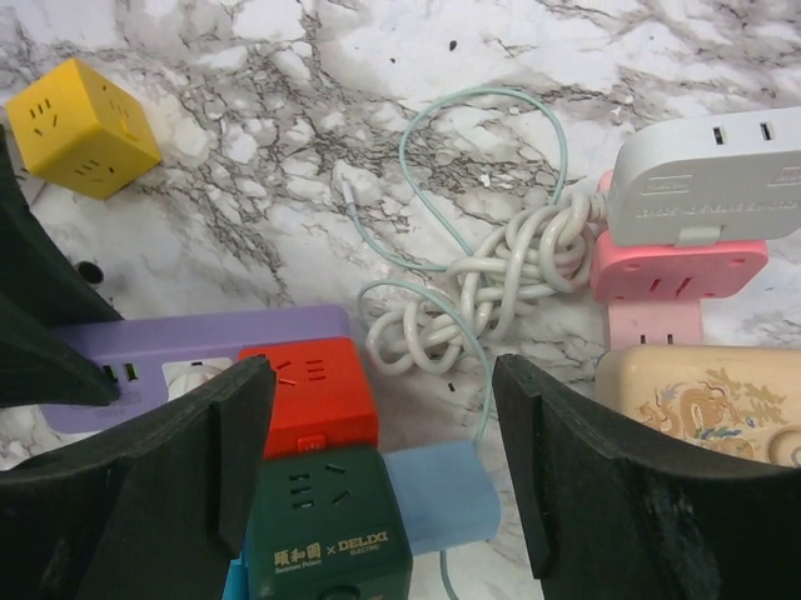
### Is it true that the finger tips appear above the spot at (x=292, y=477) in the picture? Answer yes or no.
Yes

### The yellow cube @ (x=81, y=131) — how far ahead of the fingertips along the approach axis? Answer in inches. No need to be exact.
8 in

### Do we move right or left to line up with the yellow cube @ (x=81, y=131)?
Left

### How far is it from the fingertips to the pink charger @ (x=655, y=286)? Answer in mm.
147 mm

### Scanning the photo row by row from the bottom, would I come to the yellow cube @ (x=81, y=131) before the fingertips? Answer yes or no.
No

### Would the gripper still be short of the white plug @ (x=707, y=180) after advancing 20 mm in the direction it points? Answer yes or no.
Yes

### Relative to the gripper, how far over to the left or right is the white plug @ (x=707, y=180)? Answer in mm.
104 mm right

